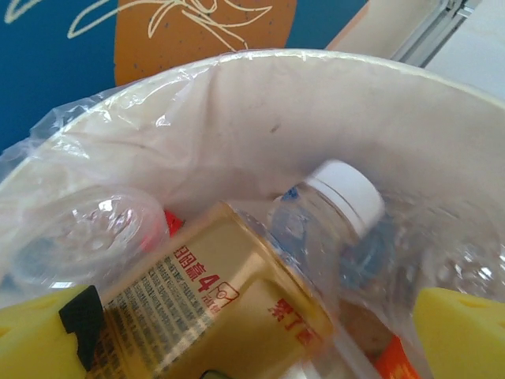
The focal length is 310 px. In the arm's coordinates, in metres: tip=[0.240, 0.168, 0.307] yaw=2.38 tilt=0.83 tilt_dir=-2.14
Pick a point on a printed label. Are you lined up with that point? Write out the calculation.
Printed label: at (229, 300)
Where the gripper would land if it went straight down: (258, 304)
Error right in the picture ≈ -0.008 m
Error up in the picture ≈ 0.002 m
Picture right, in the arm's axes = (cos(yaw), sin(yaw)) = (cos(2.38), sin(2.38)) = (-0.724, 0.690)
Picture up, in the arm's axes = (-sin(yaw), cos(yaw)) = (-0.690, -0.724)
Move = error right × picture right + error up × picture up = -0.008 × (-0.724, 0.690) + 0.002 × (-0.690, -0.724) = (0.004, -0.007) m
Goal = tip + move = (0.240, 0.168) + (0.004, -0.007) = (0.244, 0.161) m
Distance to move = √(0.004² + (-0.007)²) = 0.008 m
Lined up (within 0.02 m)? 0.008 < 0.02, so yes
